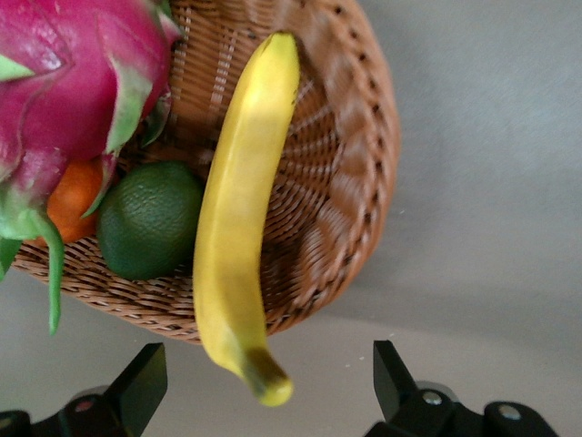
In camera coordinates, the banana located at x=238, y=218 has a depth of 200 mm.
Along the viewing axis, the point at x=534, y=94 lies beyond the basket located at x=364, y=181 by 32 mm.
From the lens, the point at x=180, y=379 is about 328 mm away.
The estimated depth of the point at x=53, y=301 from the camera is 199 mm.
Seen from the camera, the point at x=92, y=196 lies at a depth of 216 mm.
